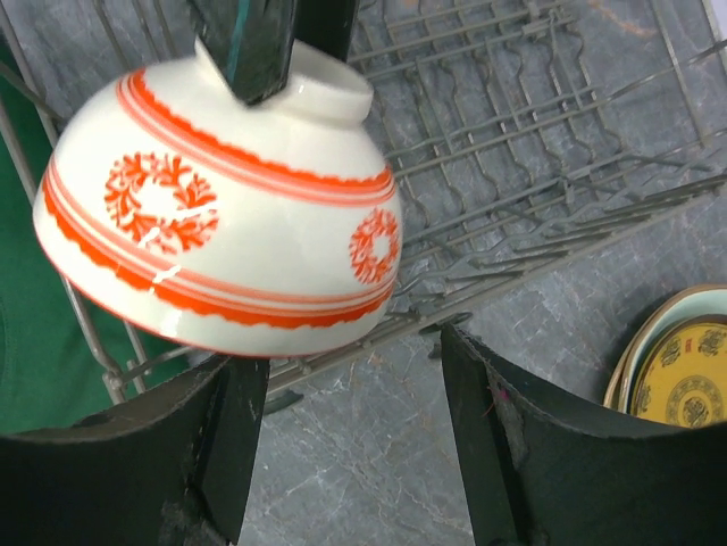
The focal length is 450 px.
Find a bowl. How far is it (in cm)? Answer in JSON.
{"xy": [231, 226], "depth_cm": 9.7}
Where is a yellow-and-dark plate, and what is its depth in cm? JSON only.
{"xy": [679, 389], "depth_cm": 33.0}
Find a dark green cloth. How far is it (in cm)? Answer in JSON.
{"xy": [51, 386], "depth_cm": 23.1}
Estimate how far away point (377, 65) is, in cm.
31.1
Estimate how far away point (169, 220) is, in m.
0.096
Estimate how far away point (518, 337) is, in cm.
32.8
